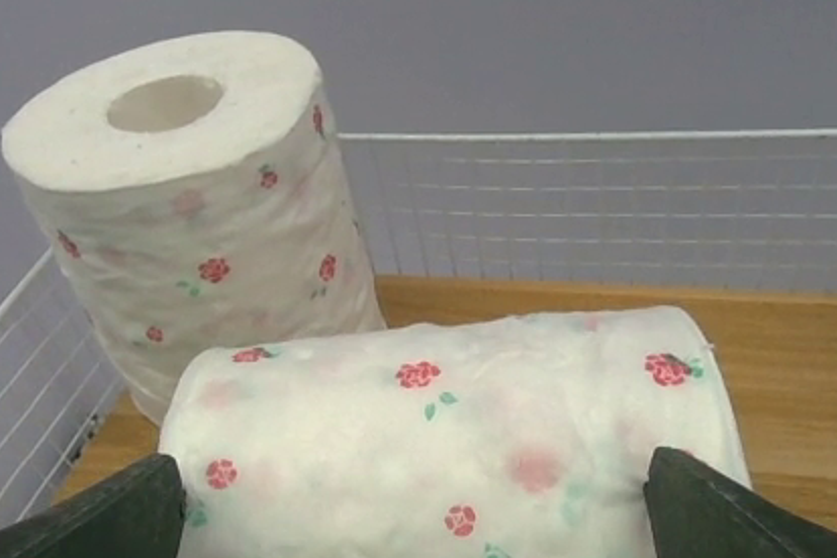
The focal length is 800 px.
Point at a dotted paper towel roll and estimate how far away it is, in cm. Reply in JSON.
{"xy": [180, 170], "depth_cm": 22.7}
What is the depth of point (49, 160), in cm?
24.1
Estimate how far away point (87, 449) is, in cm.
31.4
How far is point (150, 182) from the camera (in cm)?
22.5
